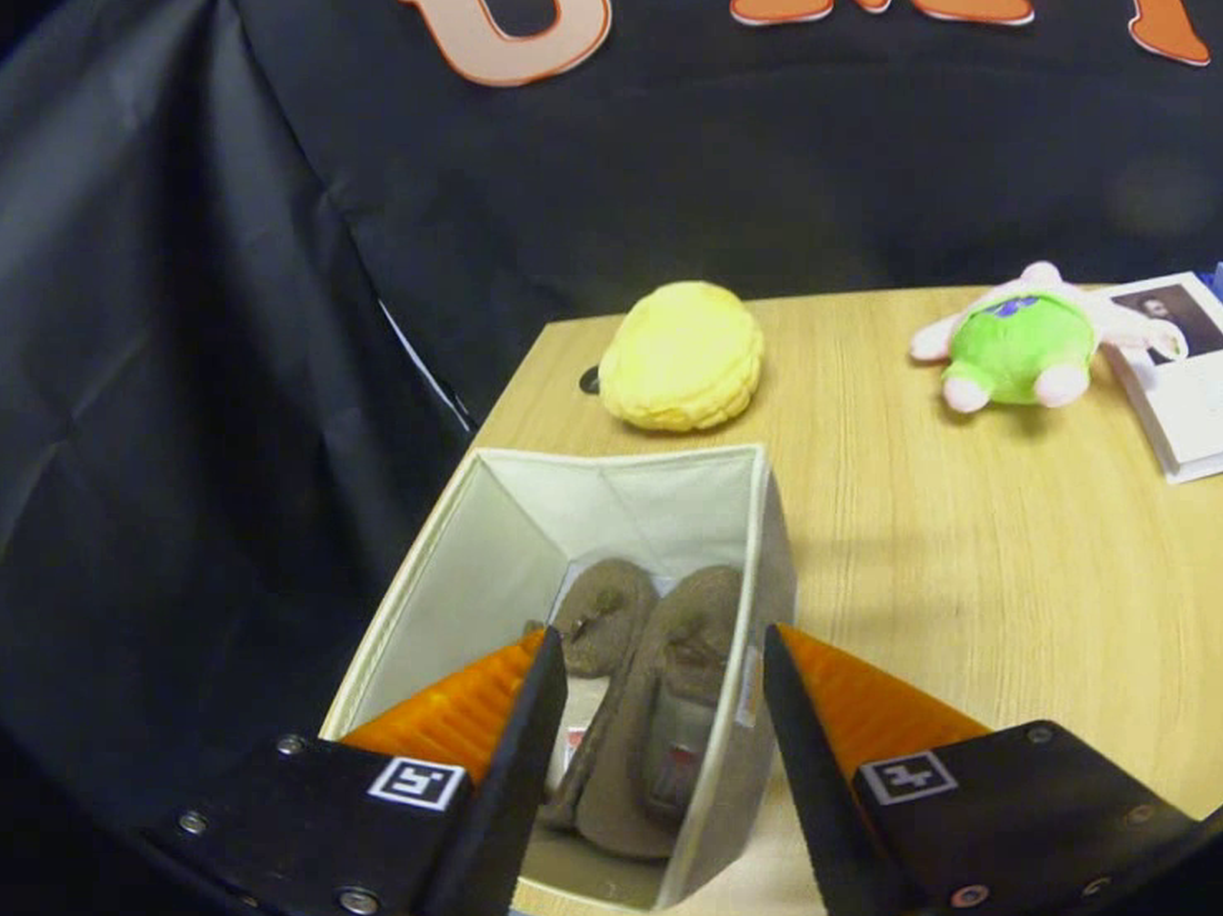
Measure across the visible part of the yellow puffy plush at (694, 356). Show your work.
Real size ≈ 14.7 cm
Edges: (604, 356), (763, 356)
Apparent size = 763 - 604 = 159 px
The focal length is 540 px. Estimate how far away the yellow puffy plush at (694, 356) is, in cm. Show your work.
Depth = focal length · real size / apparent size = 540 · 14.7 / 159 = 49.9 cm
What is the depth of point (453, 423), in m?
0.994
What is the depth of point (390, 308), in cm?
86.2
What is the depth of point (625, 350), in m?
0.494
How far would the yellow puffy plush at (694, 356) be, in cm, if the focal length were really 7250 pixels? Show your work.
Depth = focal length · real size / apparent size = 7250 · 14.7 / 159 = 670.3 cm
